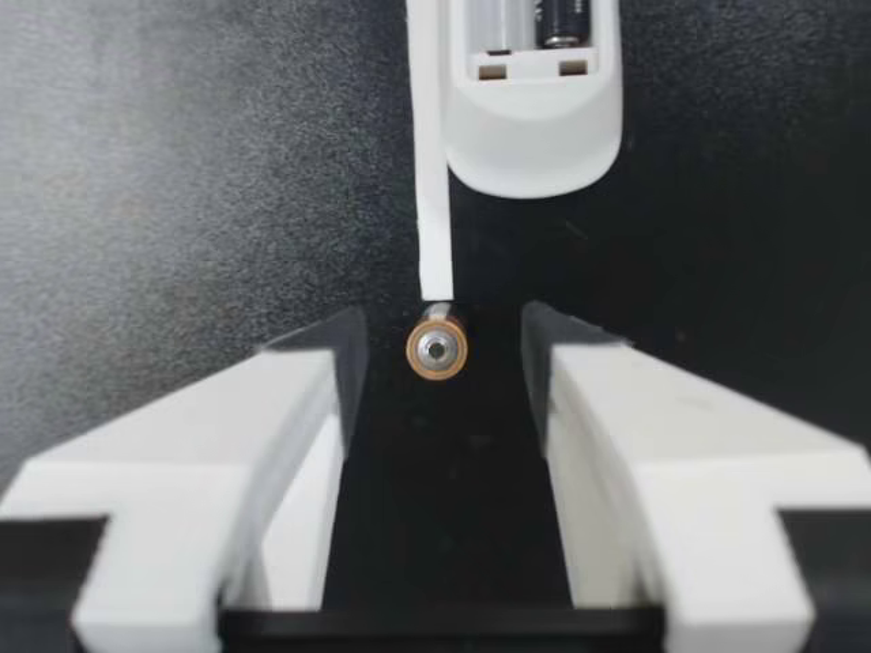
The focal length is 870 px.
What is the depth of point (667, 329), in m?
0.24
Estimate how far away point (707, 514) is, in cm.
6.2
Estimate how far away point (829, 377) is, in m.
0.24
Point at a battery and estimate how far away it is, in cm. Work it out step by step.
Pixel: (564, 23)
Edge pixels: (536, 24), (589, 24)
Apparent span = 589 - 536 = 53 px
Physical span ≈ 1.3 cm
Distance = focal length * physical span / apparent span = 870 * 1.3 / 53 = 21.3 cm
